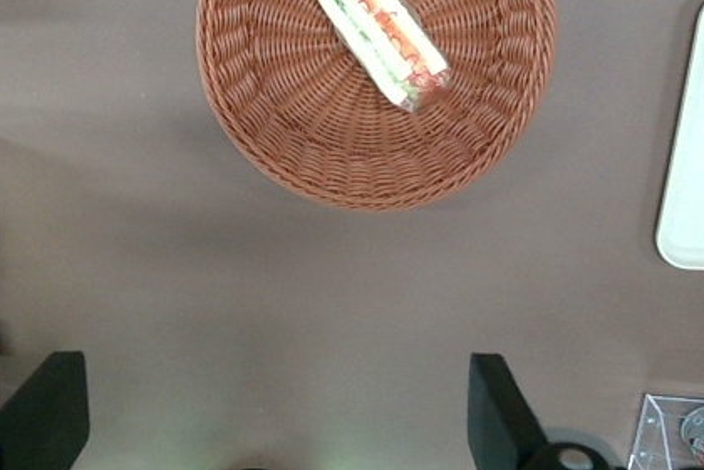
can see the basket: 1
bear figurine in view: 0
